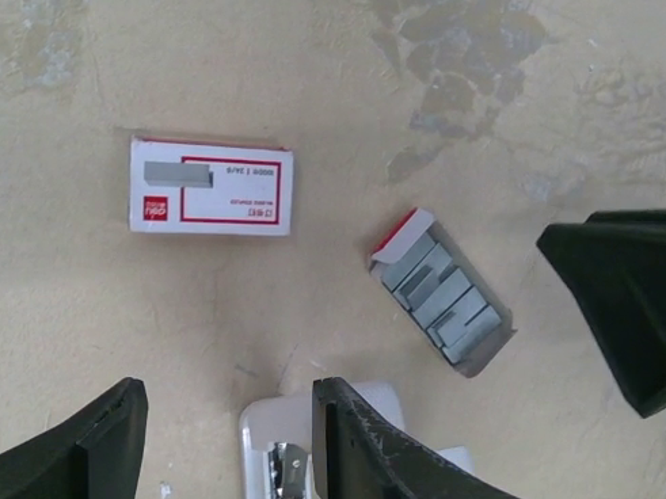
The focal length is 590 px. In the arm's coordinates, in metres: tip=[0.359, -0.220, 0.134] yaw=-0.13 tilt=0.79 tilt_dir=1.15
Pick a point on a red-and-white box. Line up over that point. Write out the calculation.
Red-and-white box: pixel (208, 189)
Going straight down, the gripper lands at: (174, 328)
Offset right in the image ≈ 0.012 m
Offset up in the image ≈ 0.060 m
Image right, in the arm's axes = (cos(yaw), sin(yaw)) = (cos(-0.13), sin(-0.13)) = (0.992, -0.130)
Image up, in the arm's axes = (-sin(yaw), cos(yaw)) = (0.130, 0.992)
Move = offset right × image right + offset up × image up = 0.012 × (0.992, -0.130) + 0.060 × (0.130, 0.992) = (0.020, 0.058) m
Target = tip + move = (0.359, -0.220) + (0.020, 0.058) = (0.379, -0.162) m
Length of the move = √(0.020² + 0.058²) = 0.061 m
Already lined up (within 0.02 m)? 0.061 ≥ 0.02, so no
